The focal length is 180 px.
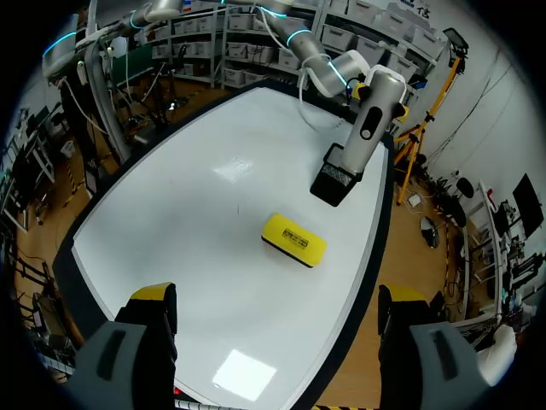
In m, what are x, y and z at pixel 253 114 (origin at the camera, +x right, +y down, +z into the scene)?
(-0.075, -0.299, 0.514)

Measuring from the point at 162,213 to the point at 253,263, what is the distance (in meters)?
0.205

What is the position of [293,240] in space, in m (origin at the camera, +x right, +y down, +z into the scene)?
(0.026, 0.053, 0.299)

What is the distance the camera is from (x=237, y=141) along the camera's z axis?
43.6 centimetres

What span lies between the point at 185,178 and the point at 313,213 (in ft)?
0.932

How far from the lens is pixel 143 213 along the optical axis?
296mm

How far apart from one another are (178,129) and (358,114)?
474mm

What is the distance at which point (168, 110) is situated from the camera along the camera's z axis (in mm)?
1761

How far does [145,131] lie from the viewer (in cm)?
103.0

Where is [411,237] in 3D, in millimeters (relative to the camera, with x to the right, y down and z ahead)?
(1275, 274, 1347)

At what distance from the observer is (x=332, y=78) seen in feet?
1.183

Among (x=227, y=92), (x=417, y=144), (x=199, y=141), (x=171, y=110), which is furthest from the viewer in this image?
(x=227, y=92)

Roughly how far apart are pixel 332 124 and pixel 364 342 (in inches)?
50.98

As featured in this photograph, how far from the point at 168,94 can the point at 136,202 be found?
9.035 ft

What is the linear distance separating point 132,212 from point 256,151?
32.4 centimetres

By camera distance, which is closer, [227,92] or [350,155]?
[350,155]

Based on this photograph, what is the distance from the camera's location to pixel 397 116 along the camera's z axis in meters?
0.189

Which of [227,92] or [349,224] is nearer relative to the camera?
[349,224]

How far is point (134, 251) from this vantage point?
255mm

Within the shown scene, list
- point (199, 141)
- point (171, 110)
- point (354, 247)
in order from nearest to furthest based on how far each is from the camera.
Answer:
point (354, 247) → point (199, 141) → point (171, 110)

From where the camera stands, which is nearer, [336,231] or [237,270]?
[237,270]

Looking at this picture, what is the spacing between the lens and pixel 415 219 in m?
1.472

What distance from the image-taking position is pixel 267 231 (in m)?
0.302
